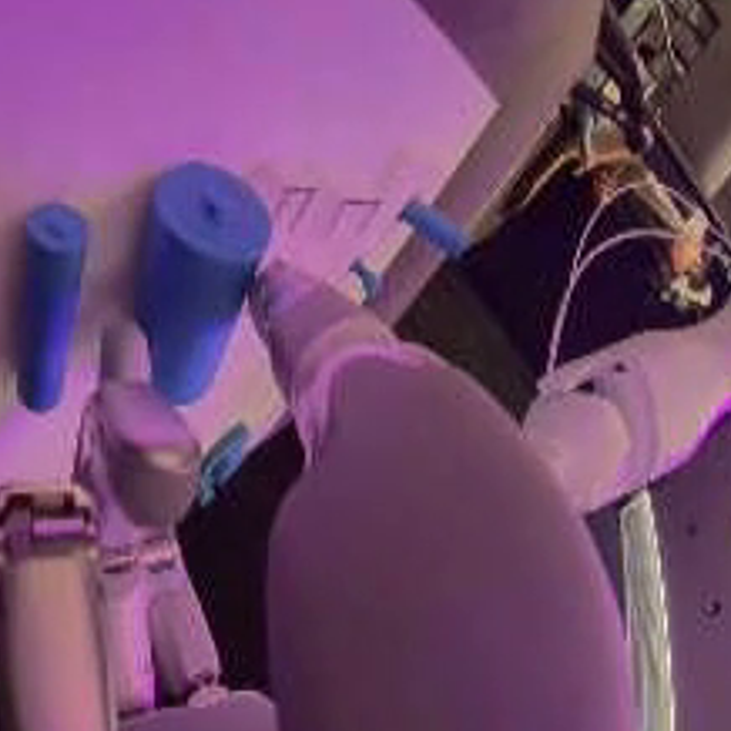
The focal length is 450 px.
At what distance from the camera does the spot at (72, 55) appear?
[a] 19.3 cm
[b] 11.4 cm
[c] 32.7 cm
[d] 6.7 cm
d
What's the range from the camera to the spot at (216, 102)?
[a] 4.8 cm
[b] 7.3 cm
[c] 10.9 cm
c
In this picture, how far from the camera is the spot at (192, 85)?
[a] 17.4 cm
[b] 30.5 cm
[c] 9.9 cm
c
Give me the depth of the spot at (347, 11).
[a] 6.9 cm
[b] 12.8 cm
b
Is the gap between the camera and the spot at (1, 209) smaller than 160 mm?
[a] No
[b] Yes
b
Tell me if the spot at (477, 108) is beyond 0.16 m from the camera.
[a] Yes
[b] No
a
